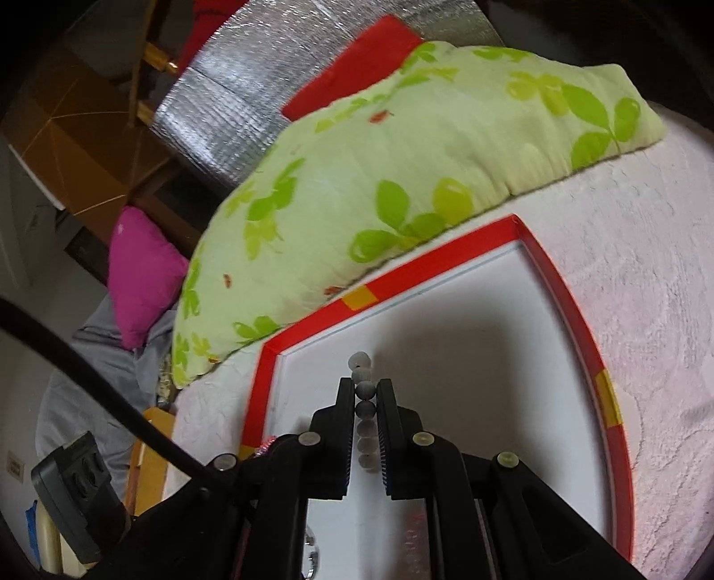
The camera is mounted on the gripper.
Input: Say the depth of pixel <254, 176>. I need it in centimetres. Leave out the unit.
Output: 38.6
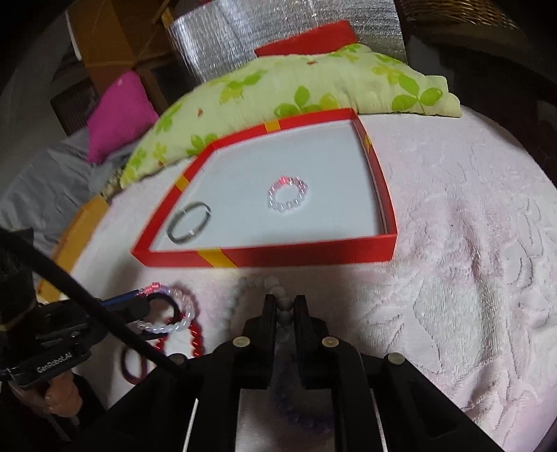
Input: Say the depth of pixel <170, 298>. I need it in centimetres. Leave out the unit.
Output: 15.8
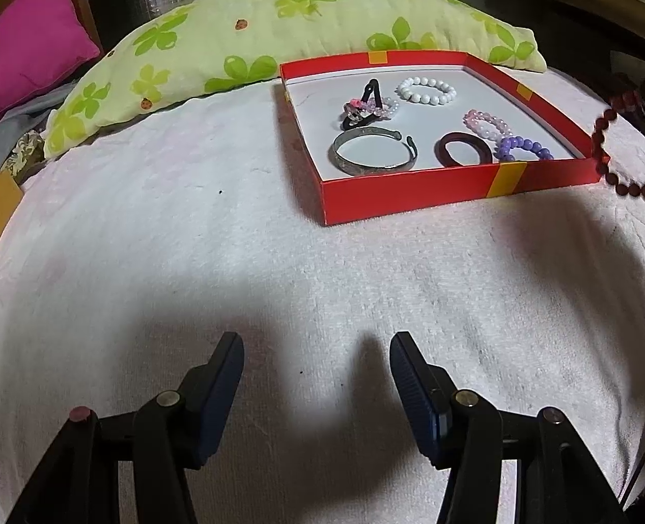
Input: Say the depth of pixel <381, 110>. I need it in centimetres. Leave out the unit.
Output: 24.6
